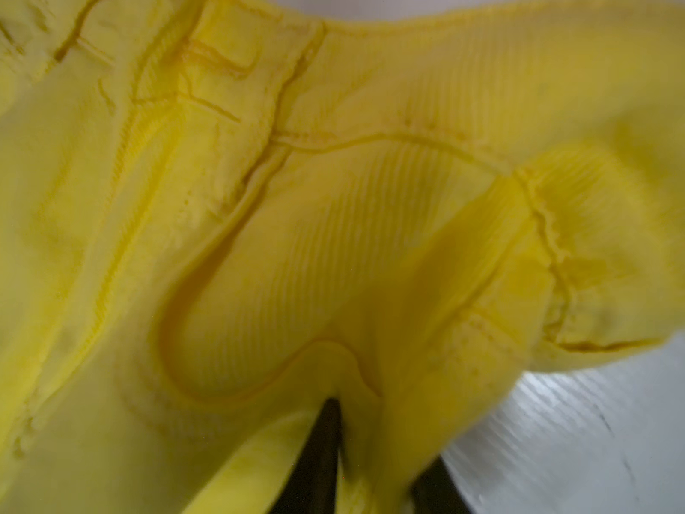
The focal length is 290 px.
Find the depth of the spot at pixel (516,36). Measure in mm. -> Around 75 mm.
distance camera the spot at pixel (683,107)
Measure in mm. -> The depth is 63 mm.
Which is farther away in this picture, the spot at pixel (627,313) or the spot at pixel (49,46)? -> I'd go with the spot at pixel (49,46).
